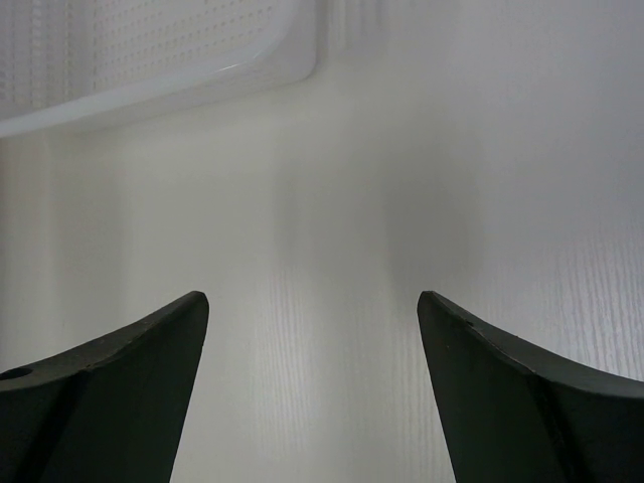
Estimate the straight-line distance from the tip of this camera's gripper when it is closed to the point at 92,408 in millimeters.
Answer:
86

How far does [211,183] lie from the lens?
35.2 centimetres

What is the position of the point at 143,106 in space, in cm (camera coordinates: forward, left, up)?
(35.2, 16.1, 12.5)

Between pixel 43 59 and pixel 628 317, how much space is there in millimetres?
541

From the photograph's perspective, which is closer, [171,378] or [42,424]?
[42,424]

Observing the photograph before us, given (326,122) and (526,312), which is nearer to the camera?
(526,312)

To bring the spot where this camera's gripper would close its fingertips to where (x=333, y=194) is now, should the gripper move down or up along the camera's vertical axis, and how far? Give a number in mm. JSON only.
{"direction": "up", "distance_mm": 58}

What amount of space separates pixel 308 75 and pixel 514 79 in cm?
15.2

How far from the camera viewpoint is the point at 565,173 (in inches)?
9.37

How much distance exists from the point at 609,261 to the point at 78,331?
47.9cm

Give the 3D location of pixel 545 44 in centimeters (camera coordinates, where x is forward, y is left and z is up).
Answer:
(24.4, -14.1, 12.6)

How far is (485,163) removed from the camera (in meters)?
0.26

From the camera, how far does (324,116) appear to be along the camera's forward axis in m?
0.31

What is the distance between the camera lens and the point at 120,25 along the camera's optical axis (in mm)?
404

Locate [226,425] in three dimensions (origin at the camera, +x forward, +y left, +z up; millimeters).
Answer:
(337, 82, -155)

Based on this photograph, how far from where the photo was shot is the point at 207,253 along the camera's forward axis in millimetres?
352

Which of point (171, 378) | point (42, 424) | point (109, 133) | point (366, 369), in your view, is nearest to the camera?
point (42, 424)

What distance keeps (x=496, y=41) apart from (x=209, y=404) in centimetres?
35.8

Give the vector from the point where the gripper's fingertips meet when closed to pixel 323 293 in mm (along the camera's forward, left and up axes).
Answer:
(154, -5, -17)

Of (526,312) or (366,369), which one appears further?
(366,369)

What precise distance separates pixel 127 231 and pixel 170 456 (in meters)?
0.33

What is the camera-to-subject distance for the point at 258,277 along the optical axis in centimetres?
32.8

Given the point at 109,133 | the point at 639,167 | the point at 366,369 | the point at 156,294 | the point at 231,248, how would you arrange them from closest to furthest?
the point at 639,167 → the point at 366,369 → the point at 231,248 → the point at 156,294 → the point at 109,133

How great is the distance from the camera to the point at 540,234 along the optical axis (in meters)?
0.24

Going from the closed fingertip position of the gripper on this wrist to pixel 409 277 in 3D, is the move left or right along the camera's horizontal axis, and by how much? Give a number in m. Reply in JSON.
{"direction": "right", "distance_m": 0.065}

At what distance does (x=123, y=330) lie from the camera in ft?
0.33

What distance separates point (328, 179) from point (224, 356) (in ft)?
0.57
